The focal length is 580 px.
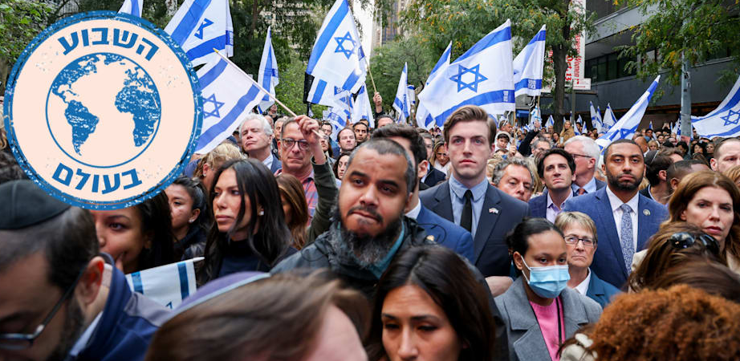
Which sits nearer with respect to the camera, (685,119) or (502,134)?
(502,134)

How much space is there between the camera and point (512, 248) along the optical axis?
3.66 m

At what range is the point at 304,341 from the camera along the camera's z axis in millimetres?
1101

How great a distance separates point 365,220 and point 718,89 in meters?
27.3

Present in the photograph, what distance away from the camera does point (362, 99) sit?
41.7ft

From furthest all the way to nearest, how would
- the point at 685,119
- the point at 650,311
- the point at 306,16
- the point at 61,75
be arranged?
the point at 306,16, the point at 685,119, the point at 61,75, the point at 650,311

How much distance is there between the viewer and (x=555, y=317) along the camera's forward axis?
11.0ft

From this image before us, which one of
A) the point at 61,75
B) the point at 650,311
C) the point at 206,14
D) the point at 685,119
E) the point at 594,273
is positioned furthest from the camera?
the point at 685,119

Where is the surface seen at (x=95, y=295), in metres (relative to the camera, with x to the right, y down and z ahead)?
(-0.83, 0.35, 1.77)

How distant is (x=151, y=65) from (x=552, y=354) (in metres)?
2.44

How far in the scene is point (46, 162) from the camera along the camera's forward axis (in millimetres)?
2017

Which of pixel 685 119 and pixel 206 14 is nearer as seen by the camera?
pixel 206 14

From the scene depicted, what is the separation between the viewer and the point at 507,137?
1124 centimetres

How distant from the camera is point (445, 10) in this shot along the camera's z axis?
74.2 feet

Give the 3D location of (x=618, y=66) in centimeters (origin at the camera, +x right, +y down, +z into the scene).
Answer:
(1522, -701, 3567)

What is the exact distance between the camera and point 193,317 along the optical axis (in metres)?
1.12

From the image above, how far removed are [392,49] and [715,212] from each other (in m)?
48.1

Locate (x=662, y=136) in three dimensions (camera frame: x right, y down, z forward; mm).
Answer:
(9363, -1400, 18621)

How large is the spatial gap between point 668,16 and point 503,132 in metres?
6.40

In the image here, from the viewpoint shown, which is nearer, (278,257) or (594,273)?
(278,257)

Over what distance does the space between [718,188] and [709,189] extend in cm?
5

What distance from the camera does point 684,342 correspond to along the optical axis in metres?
1.52

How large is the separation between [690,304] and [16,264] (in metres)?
1.82
